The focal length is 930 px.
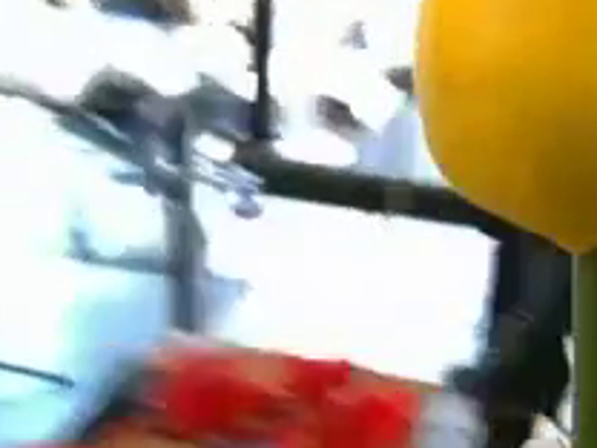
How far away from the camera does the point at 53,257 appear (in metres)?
2.883

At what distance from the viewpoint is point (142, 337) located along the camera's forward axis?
2.508 metres

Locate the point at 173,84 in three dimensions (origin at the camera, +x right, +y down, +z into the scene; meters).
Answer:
(-0.239, -0.277, 2.022)

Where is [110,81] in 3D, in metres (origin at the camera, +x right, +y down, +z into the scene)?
(-0.353, -0.273, 1.981)

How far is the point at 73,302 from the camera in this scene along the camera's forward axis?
2663 millimetres

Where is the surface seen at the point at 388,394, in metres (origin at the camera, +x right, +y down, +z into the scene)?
(0.033, 0.061, 0.332)

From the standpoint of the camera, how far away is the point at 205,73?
6.990 ft

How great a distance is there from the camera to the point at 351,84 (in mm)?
1318

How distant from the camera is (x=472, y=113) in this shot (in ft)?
0.294

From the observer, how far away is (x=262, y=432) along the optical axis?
320 mm

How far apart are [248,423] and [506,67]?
255 millimetres

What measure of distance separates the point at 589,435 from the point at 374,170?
3.264 ft

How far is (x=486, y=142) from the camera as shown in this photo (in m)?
0.089

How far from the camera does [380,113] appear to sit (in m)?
1.237
